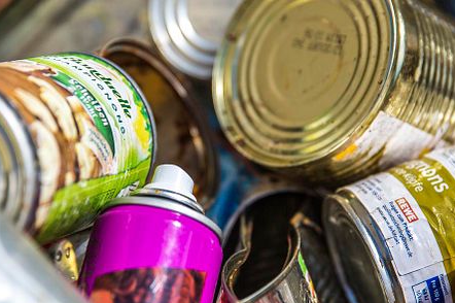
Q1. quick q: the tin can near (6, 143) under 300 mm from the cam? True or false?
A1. false

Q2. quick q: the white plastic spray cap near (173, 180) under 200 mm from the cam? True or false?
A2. false

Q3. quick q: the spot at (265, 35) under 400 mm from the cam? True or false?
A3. false

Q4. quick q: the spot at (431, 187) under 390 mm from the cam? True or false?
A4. false

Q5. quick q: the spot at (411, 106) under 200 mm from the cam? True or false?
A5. false

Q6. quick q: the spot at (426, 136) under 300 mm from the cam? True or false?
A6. false

